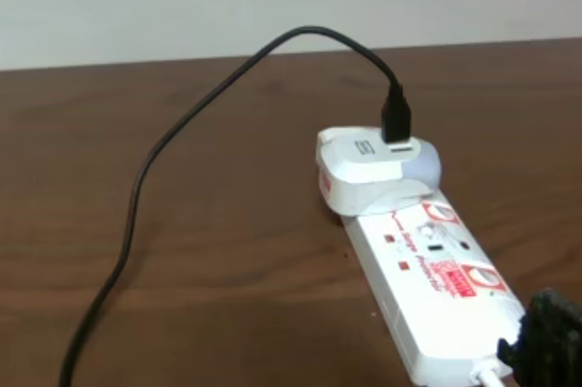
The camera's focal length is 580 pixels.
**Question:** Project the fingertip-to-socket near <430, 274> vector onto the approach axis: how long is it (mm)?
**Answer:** 177mm

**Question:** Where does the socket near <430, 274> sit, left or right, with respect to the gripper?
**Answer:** Right

